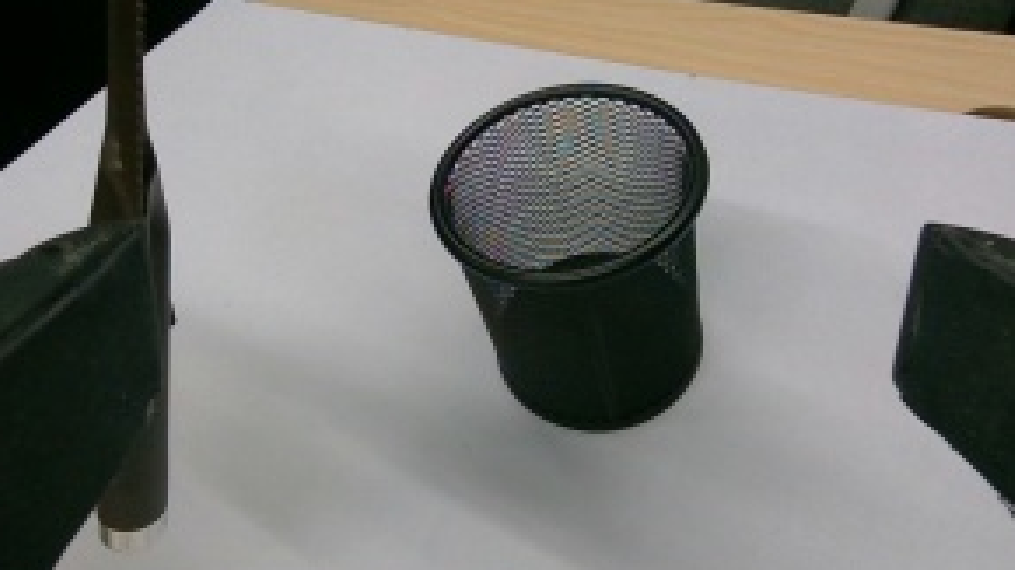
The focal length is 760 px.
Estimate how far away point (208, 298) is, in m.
0.385
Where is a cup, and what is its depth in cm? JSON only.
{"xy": [575, 173], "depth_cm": 28.9}
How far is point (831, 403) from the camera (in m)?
0.272
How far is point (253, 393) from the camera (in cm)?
33.7
